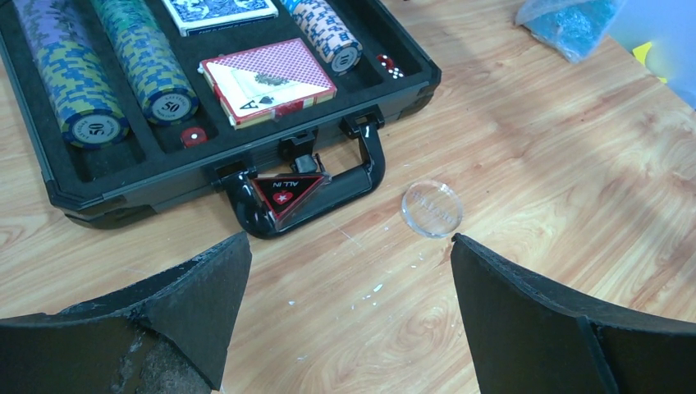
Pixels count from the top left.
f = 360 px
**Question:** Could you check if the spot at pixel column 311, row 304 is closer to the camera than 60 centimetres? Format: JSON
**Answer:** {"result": true}

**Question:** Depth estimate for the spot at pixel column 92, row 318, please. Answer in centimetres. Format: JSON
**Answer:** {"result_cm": 6.2}

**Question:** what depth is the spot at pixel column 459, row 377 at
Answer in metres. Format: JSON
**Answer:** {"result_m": 0.271}

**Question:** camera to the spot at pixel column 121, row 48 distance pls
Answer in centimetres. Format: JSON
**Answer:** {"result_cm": 26.4}

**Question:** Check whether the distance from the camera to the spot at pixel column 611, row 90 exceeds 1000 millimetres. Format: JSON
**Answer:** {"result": false}

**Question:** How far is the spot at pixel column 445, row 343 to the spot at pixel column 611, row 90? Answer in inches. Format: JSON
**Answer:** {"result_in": 18.0}

